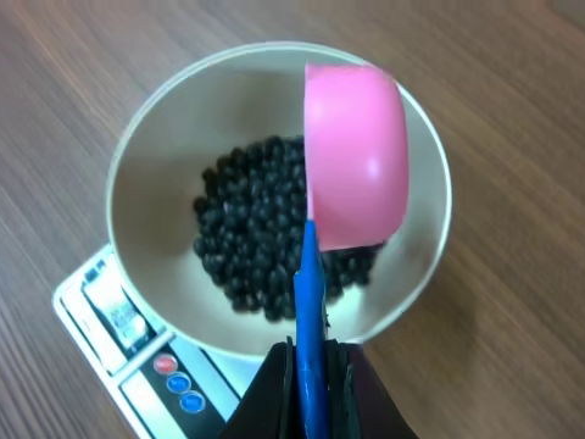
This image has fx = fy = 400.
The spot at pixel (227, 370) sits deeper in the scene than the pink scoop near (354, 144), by 12.0 centimetres.
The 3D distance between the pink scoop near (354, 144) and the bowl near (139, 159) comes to 13.6 centimetres.
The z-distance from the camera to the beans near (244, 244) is 23.6 centimetres.
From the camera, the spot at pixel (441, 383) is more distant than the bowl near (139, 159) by 3.6 centimetres.
